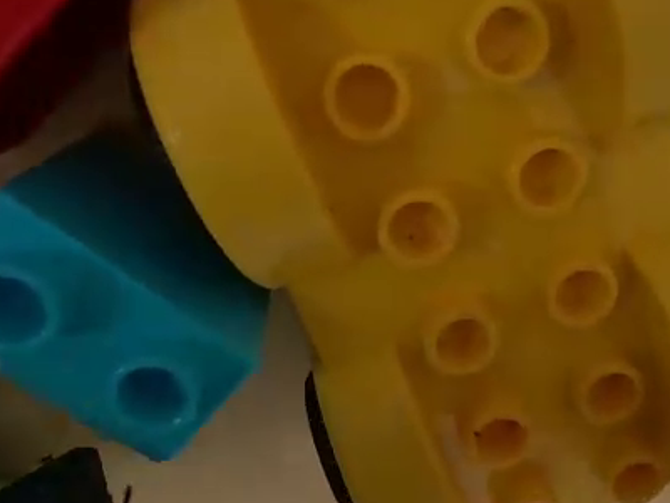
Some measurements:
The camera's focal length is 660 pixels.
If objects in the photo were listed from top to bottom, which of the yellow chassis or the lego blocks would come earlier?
the lego blocks
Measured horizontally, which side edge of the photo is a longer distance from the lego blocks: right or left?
left
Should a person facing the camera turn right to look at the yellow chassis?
no
